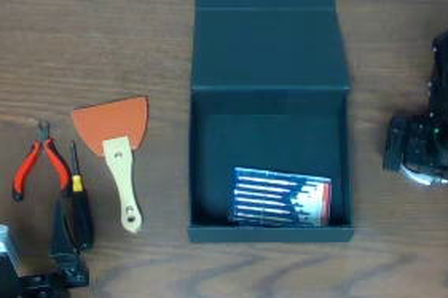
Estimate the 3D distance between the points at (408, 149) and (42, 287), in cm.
43.9
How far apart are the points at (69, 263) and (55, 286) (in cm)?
2.9
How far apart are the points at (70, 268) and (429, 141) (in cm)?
42.7
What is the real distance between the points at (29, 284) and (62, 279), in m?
0.053
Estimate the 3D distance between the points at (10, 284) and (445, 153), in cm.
48.2
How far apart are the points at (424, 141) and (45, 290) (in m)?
0.459
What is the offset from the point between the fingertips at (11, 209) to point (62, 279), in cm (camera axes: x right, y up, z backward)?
5.9, -6.9, 2.3
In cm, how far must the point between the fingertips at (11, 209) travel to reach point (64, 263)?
9.3
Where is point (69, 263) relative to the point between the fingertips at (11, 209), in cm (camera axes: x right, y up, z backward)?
7.0, -5.1, 4.3
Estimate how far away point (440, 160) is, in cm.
83.9
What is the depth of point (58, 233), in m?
0.711
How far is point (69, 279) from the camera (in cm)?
73.0
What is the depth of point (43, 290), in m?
0.692
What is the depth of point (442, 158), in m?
0.834
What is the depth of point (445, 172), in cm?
86.1
